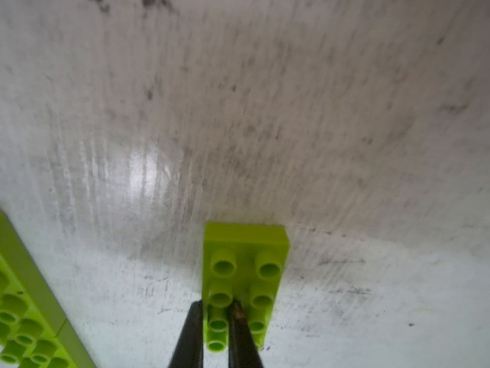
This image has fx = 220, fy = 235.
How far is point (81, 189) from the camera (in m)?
0.081
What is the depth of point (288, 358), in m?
0.137
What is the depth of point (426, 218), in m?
0.090
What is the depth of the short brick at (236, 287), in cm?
9.0
